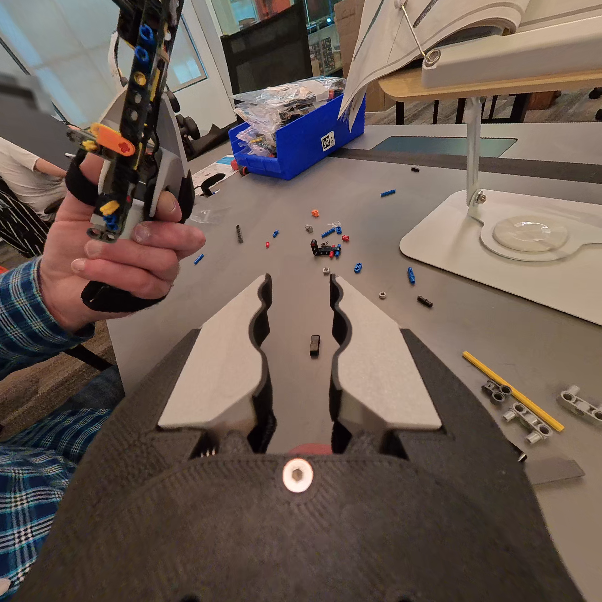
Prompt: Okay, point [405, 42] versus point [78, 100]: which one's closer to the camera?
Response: Point [405, 42]

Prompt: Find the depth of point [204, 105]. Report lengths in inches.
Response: About 173.2 inches

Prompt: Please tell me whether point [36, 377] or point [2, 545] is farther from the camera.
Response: Point [36, 377]

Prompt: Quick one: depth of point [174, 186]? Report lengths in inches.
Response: About 8.5 inches

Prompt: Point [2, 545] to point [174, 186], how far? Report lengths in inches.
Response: About 10.3 inches

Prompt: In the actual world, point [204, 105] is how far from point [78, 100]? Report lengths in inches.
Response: About 70.1 inches

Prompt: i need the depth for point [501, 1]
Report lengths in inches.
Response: About 6.2 inches

